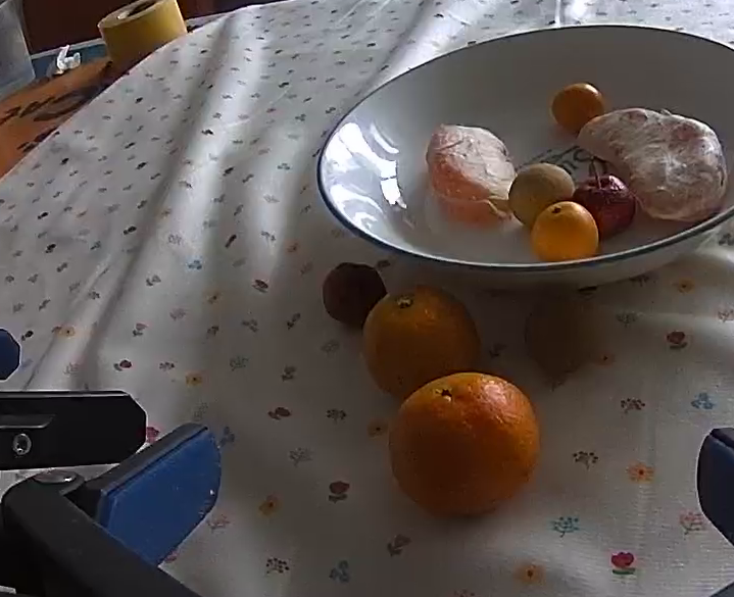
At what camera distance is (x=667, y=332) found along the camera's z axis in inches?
9.78

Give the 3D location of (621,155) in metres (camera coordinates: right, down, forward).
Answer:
(0.108, -0.061, 0.310)

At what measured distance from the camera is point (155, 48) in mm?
657

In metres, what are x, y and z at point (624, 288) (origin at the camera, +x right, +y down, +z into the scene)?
(0.094, -0.003, 0.269)

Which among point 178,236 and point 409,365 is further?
point 178,236

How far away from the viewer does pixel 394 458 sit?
0.22 m

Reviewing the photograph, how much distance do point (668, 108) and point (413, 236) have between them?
0.458 ft

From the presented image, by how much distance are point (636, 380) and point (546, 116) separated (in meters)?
0.18

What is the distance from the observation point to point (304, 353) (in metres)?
0.29

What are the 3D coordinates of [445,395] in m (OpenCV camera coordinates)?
(0.022, 0.027, 0.211)

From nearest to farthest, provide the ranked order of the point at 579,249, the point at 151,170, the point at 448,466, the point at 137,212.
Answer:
the point at 448,466 → the point at 579,249 → the point at 137,212 → the point at 151,170

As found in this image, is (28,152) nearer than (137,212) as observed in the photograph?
No

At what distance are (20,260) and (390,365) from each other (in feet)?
0.92

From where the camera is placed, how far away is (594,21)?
1.574 ft

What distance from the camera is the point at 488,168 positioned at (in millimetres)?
324

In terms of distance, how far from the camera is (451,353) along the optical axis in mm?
243

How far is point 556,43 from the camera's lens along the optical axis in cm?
37.8

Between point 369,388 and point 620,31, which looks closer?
point 369,388

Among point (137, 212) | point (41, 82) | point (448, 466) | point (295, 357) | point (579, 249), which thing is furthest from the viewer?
point (41, 82)

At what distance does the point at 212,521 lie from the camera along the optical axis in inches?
9.53

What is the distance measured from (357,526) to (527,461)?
0.180 feet

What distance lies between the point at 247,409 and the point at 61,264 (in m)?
0.19

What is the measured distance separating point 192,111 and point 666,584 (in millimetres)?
450
